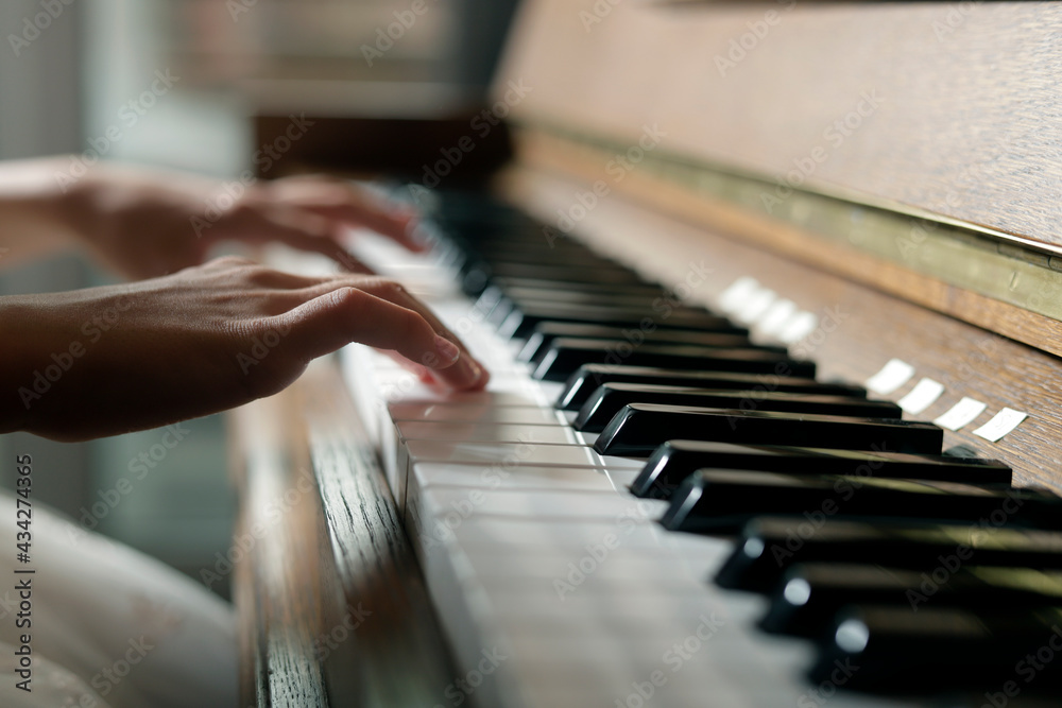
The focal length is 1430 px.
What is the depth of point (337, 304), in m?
0.367
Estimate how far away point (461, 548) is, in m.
0.293
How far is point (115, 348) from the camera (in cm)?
34.8
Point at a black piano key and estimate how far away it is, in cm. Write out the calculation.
Position in the image: (806, 463)
Edge pixels: (647, 463), (1010, 469)
Apparent size = sqrt((1010 - 647)^2 + (469 - 463)^2) = 363 px
True size: about 8.5 cm
Depth = focal length * true size / apparent size = 1430 * 8.5 / 363 = 33.5 cm
